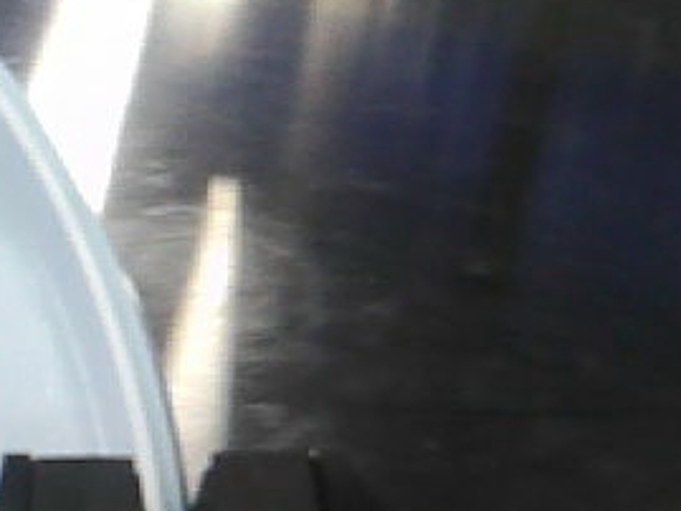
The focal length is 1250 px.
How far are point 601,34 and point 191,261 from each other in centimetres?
22.9

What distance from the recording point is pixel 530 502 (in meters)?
0.379

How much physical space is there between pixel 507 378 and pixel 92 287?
326mm

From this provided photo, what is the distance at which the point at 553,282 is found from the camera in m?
0.463

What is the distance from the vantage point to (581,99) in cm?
53.0

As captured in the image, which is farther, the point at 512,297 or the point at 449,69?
the point at 449,69

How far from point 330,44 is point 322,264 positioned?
14.9cm

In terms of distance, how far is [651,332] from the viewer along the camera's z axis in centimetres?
45.0

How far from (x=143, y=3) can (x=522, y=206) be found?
199 millimetres

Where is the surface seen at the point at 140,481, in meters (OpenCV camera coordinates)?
(-0.017, 0.019, 0.104)

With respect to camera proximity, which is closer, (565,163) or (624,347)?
(624,347)

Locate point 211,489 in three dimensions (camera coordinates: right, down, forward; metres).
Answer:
(-0.011, 0.019, 0.104)

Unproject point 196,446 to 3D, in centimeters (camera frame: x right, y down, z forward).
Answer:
(-4.4, 5.9, 38.3)

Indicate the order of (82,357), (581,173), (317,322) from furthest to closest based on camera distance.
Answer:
1. (581,173)
2. (317,322)
3. (82,357)

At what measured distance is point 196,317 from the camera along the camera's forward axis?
16.38 inches

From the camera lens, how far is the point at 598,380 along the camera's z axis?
1.436 ft

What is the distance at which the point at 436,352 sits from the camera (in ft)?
1.440

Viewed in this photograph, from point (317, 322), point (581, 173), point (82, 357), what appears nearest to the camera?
point (82, 357)

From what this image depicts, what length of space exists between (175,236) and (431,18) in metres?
0.189

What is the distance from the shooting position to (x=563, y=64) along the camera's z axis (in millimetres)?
545

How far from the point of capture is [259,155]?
49.9cm

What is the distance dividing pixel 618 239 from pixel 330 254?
0.348 feet
